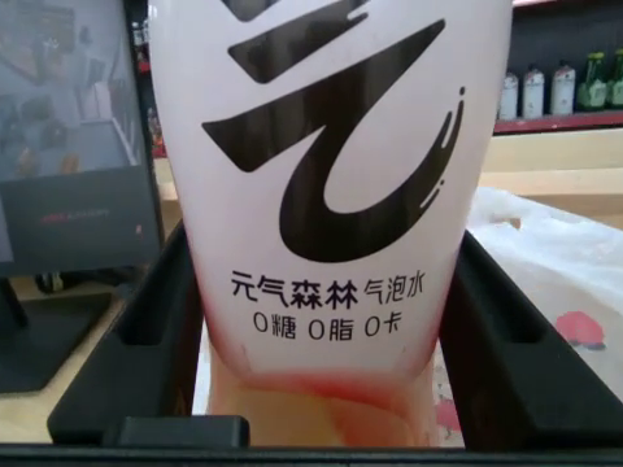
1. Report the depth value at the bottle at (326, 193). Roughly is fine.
The camera is 0.07 meters from the bottle at (326, 193).
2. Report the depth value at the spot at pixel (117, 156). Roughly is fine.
The camera is 0.42 meters from the spot at pixel (117, 156).
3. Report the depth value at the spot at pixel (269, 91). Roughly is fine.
The camera is 0.06 meters from the spot at pixel (269, 91).
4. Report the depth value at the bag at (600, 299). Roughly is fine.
The camera is 0.25 meters from the bag at (600, 299).
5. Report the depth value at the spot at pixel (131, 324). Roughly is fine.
The camera is 0.08 meters from the spot at pixel (131, 324).
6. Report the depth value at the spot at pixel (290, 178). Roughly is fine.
The camera is 0.07 meters from the spot at pixel (290, 178).
